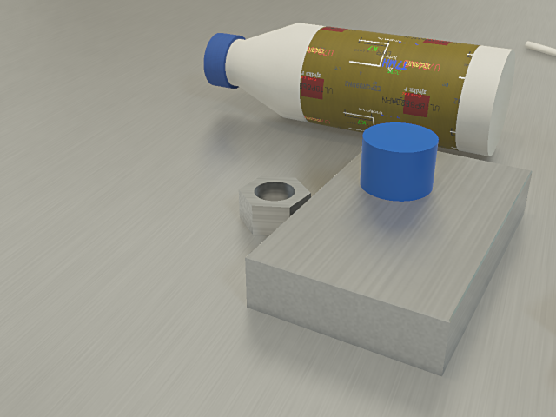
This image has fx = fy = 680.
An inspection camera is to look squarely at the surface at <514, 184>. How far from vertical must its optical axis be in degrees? 0°
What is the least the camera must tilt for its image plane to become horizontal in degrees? 61°
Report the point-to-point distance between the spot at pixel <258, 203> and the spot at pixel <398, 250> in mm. 66 millimetres
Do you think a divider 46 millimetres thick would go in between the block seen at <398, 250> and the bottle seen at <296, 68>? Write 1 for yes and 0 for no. 0
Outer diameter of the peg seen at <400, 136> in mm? 28 millimetres
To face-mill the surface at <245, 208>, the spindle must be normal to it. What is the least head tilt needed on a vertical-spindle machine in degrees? 90°
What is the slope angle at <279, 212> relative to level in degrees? 90°
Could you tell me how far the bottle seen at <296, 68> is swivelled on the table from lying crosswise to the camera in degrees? 27°
